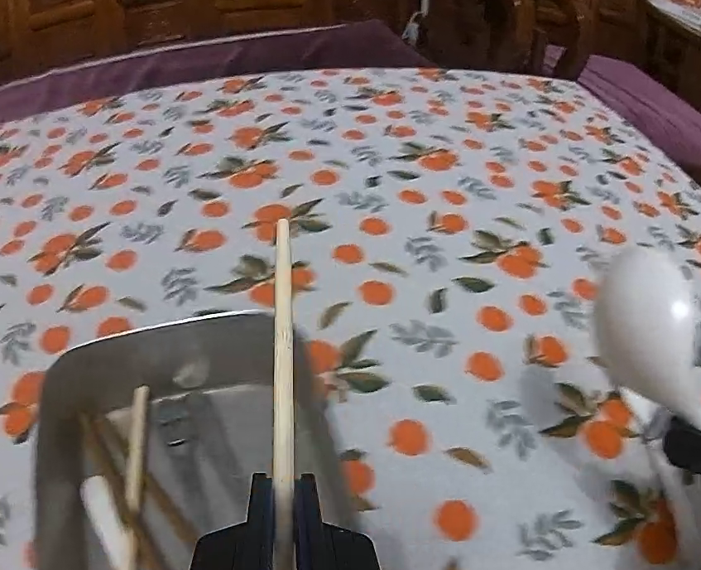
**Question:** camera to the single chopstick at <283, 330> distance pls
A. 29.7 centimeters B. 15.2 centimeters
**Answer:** B. 15.2 centimeters

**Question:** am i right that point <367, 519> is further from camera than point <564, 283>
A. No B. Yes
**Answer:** A. No

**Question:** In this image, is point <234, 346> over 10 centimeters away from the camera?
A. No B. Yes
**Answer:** B. Yes

